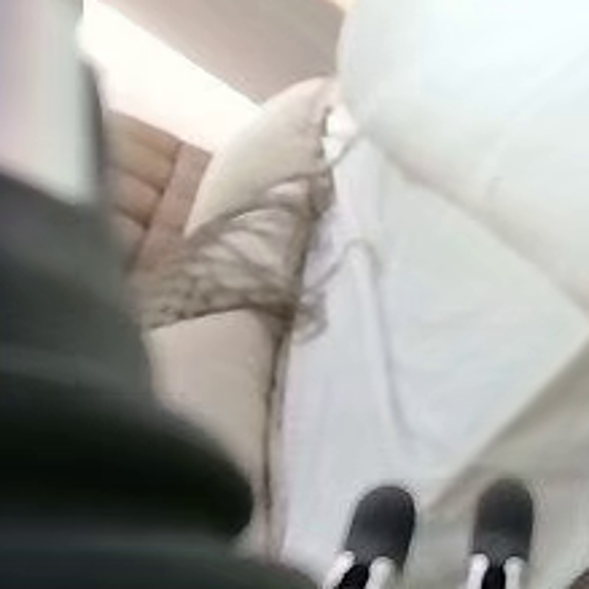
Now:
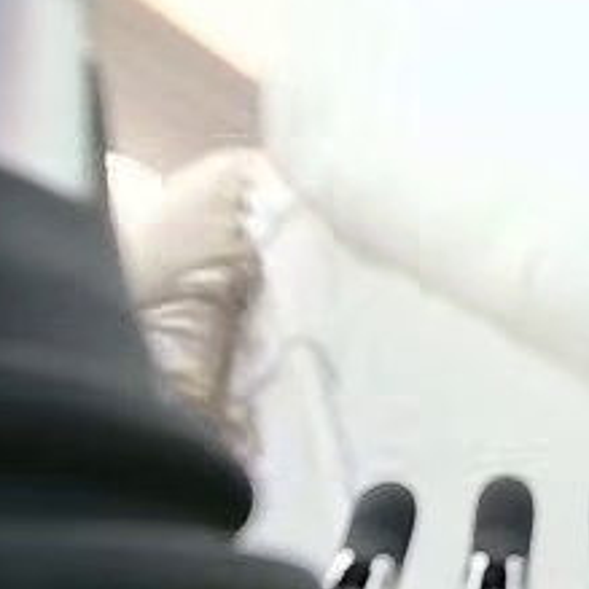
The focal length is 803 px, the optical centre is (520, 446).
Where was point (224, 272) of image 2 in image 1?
[304, 186]
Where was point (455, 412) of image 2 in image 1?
[461, 295]
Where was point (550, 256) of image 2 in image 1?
[512, 178]
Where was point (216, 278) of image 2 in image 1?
[297, 190]
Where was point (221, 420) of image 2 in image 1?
[297, 307]
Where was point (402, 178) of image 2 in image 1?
[428, 116]
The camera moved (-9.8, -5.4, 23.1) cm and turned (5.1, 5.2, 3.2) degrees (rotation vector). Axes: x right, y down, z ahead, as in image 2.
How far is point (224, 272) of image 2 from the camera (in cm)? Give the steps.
Match in image 1: (304, 186)
Lens distortion: small
Corrected for the turn = (304, 186) rotated by (-5.1, -5.2, -3.2) degrees = (217, 271)
Disparity in x = 217 - 224 = -7 px, too small to triangulate
Estimated depth ≈ 130.2 cm
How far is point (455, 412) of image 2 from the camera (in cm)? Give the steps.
Match in image 1: (461, 295)
Lens distortion: small
Corrected for the turn = (461, 295) rotated by (-5.1, -5.2, -3.2) degrees = (382, 372)
Disparity in x = 382 - 455 = -73 px
Pixels from centre = 382 - 520 = -138 px
Depth = (focal length × move right - pixels from centre × move ahead) / disparity = (803 × (-9.8) - (-138) × 23.1) / (-73) = (-7869.4 - (-3187.8)) / (-73) = -4681.6 / (-73) = 64.1 cm
